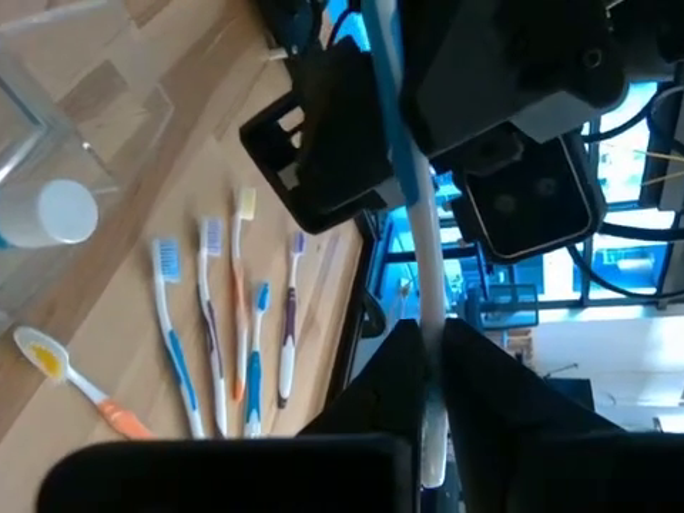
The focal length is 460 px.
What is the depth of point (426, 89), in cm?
11.3
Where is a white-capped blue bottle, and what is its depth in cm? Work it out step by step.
Location: (36, 214)
Opposite edges: (8, 186), (14, 247)
Apparent size = √((14 - 8)² + (247 - 186)²) = 61 px
Physical size ≈ 2.0 cm
Distance from the camera = focal length × physical size / apparent size = 460 × 2.0 / 61 = 15.1 cm
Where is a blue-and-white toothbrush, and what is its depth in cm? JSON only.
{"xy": [210, 225], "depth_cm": 35.6}
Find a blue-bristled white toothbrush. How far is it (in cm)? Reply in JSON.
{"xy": [166, 251], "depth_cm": 31.0}
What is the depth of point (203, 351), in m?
0.35
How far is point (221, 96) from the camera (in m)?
0.40
